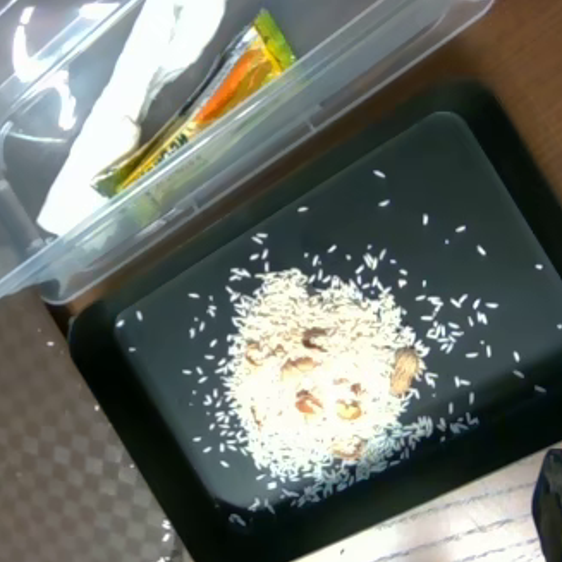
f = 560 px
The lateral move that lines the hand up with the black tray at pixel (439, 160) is 0.10 meters to the right.
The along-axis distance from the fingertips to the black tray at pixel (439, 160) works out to 0.24 meters.
